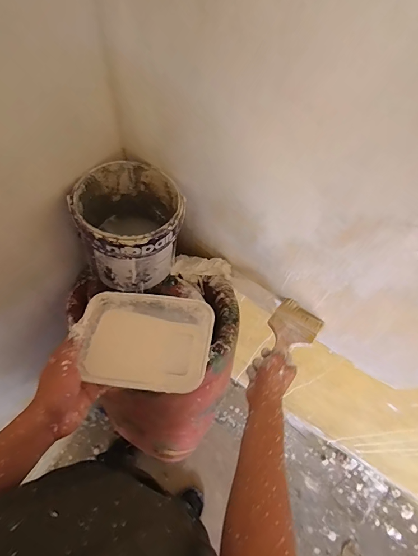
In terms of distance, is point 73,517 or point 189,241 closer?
point 73,517

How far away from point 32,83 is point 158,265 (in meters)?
0.32

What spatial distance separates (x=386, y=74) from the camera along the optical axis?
319 millimetres

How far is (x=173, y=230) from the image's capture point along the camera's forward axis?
1.901ft

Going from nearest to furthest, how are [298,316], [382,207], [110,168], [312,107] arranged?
[312,107] → [382,207] → [110,168] → [298,316]

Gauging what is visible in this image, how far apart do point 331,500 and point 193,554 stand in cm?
110.4

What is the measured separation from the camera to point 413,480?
1082 millimetres

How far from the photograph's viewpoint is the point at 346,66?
334 mm

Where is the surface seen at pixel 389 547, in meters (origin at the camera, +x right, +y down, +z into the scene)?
(0.624, 0.931, 1.197)

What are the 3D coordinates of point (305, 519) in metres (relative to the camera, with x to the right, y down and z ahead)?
(0.329, 0.829, 1.186)

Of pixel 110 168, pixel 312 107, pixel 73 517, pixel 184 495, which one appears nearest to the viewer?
pixel 73 517

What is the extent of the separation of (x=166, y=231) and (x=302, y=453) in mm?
1074

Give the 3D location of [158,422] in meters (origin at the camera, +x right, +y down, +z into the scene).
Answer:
(-0.120, 0.344, 0.824)

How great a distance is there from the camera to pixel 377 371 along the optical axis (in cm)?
72.7

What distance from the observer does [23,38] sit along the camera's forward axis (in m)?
0.38

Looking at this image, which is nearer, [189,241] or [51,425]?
[51,425]

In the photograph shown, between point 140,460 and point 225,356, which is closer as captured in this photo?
point 225,356

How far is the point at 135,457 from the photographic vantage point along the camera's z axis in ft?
4.09

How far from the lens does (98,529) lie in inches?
11.32

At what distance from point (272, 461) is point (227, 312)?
29.1 cm

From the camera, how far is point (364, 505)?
4.011 ft

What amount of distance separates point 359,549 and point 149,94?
1.47m

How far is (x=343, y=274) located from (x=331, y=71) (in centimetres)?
31.2
